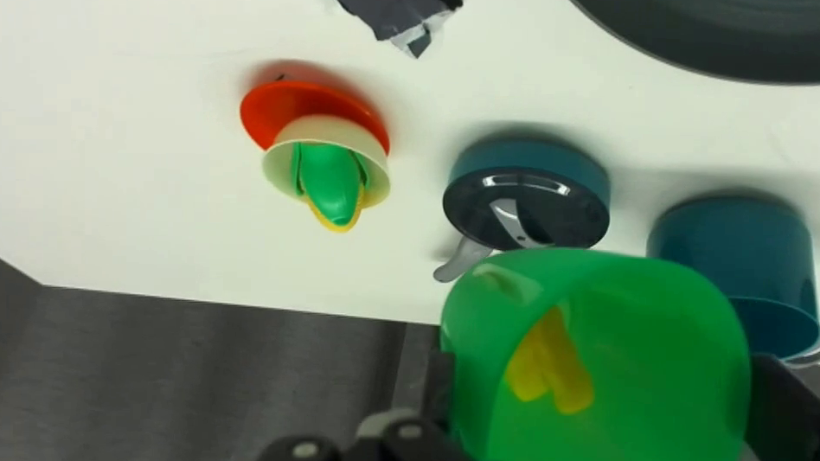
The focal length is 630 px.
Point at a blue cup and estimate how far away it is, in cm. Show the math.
Position in the image: (735, 234)
Opposite edges: (688, 202), (818, 321)
Apparent size = √((818 - 688)² + (321 - 202)²) = 176 px
Real size ≈ 10.9 cm
Depth = focal length · real size / apparent size = 630 · 10.9 / 176 = 39.0 cm
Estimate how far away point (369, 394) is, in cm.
118.6
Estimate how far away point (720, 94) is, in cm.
34.3
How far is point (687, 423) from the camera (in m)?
0.170
